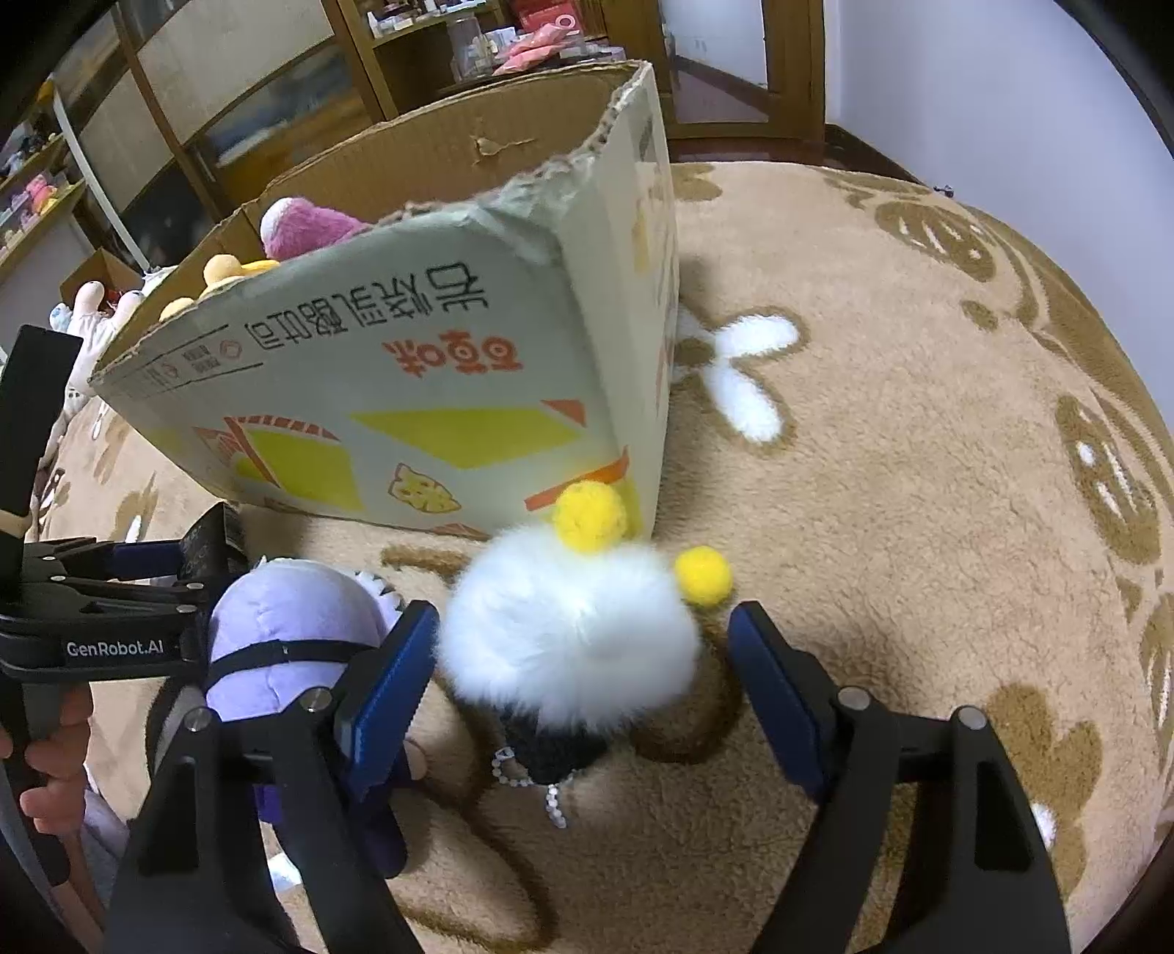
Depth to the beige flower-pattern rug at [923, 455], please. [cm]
approx. 12.7 centimetres
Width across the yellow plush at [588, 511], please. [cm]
approx. 1.5 centimetres
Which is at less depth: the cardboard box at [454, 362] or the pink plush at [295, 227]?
the cardboard box
